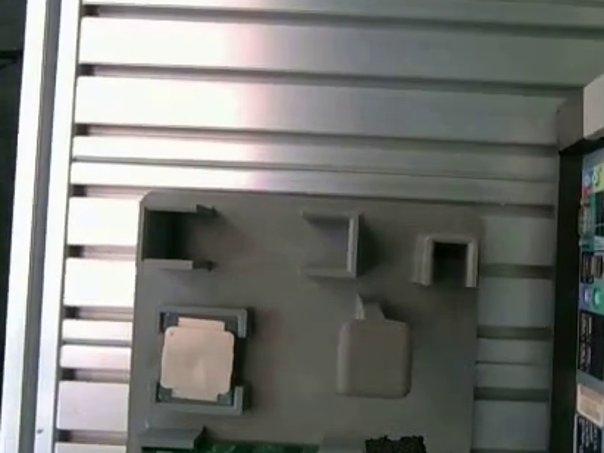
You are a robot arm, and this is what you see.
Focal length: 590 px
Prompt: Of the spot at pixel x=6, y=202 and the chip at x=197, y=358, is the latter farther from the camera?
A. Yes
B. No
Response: B

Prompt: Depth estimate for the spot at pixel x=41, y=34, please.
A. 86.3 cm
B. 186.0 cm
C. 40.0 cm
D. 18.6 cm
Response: C

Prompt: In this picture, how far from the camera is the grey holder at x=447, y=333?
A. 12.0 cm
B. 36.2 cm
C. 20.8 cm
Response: B

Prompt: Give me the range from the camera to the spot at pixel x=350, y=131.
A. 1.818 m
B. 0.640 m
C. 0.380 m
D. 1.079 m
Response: C

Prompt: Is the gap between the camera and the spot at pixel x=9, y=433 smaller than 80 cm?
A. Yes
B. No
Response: A

